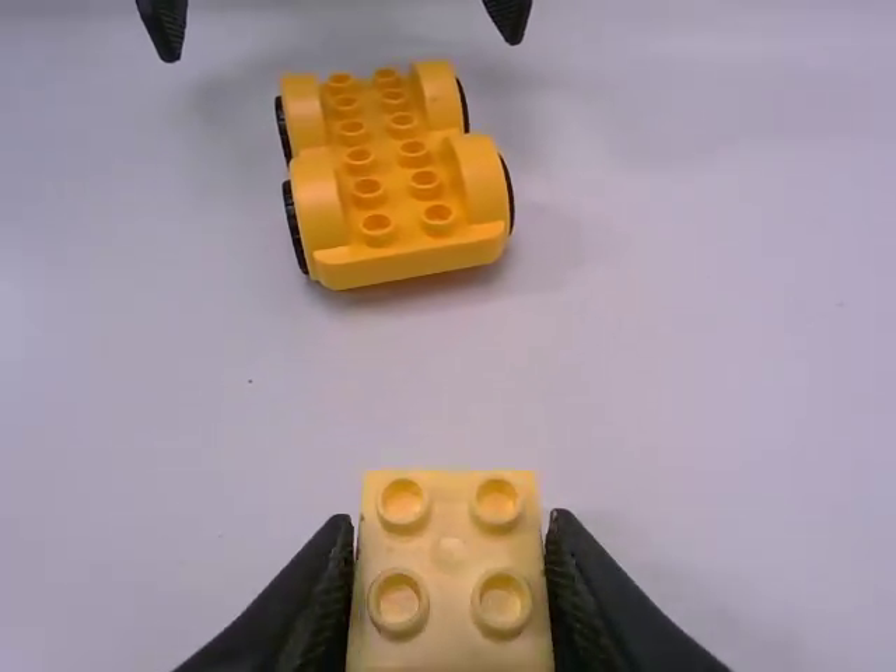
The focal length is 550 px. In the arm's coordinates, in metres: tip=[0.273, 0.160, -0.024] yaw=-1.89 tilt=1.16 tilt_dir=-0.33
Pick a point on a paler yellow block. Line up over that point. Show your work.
Paler yellow block: at (450, 598)
Where the gripper would land: (453, 543)
Gap right in the picture ≈ -0.001 m
Gap up in the picture ≈ -0.010 m
Picture right, in the arm's axes = (cos(yaw), sin(yaw)) = (cos(-1.89), sin(-1.89)) = (-0.314, -0.949)
Picture up, in the arm's axes = (-sin(yaw), cos(yaw)) = (0.949, -0.314)
Move = gap right × picture right + gap up × picture up = -0.001 × (-0.314, -0.949) + (-0.010) × (0.949, -0.314) = (-0.009, 0.004) m
Goal = tip + move = (0.273, 0.160) + (-0.009, 0.004) = (0.264, 0.164) m
Length of the move = √((-0.009)² + 0.004²) = 0.010 m
Lined up before the move (within 0.02 m)? 0.010 < 0.02, so yes
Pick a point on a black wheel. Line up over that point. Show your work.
Black wheel: at (287, 185)
Where the gripper would land: (453, 543)
Gap right in the picture ≈ -0.043 m
Gap up in the picture ≈ 0.090 m
Picture right, in the arm's axes = (cos(yaw), sin(yaw)) = (cos(-1.89), sin(-1.89)) = (-0.314, -0.949)
Picture up, in the arm's axes = (-sin(yaw), cos(yaw)) = (0.949, -0.314)
Move = gap right × picture right + gap up × picture up = -0.043 × (-0.314, -0.949) + 0.090 × (0.949, -0.314) = (0.099, 0.013) m
Goal = tip + move = (0.273, 0.160) + (0.099, 0.013) = (0.372, 0.173) m
Length of the move = √(0.099² + 0.013²) = 0.100 m
Lined up before the move (within 0.02 m)? 0.100 ≥ 0.02, so no
